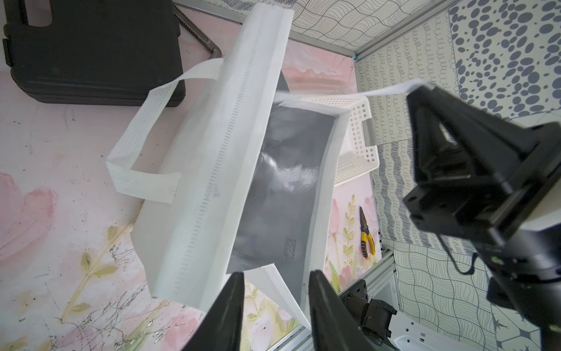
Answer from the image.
The gripper's remaining advance to be level with the black case at (104,54) is 24.4 centimetres.
Aligning the fingers with the black case at (104,54), as seen in the wrist camera, takes a vertical move of 10.0 centimetres up.
From the hand's current position, the black case at (104,54) is to the left.
